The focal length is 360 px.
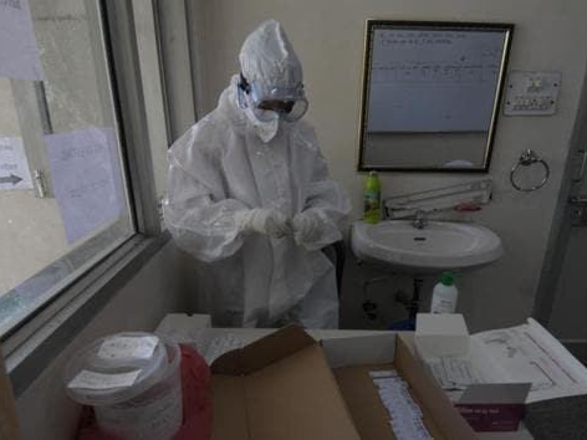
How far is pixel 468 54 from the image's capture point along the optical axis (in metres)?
1.44

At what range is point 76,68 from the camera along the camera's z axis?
85 cm

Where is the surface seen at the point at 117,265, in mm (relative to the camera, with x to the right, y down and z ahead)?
(-392, 101, 823)

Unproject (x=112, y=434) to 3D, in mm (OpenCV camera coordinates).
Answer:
(-254, 303, 520)

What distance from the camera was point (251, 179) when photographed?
1.09 metres

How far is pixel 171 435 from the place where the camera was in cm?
54

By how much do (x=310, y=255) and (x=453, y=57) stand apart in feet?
3.34

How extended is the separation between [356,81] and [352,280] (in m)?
0.91

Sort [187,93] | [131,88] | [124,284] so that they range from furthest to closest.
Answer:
[187,93]
[131,88]
[124,284]

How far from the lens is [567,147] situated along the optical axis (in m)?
1.53

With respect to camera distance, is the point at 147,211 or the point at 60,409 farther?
the point at 147,211

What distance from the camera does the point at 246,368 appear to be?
2.45ft

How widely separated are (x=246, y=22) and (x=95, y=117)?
0.80 m

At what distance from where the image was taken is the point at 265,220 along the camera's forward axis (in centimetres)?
96

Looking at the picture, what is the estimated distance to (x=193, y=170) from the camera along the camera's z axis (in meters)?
1.00

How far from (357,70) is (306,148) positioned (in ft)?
1.72

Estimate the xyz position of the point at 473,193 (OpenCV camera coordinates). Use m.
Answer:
(0.81, -0.12, 1.60)

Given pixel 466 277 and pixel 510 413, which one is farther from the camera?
pixel 466 277

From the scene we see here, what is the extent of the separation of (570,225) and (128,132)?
75.8 inches

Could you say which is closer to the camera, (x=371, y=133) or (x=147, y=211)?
(x=147, y=211)

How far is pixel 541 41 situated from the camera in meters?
1.43

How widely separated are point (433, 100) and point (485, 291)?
97 centimetres

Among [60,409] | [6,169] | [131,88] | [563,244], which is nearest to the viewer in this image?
[60,409]
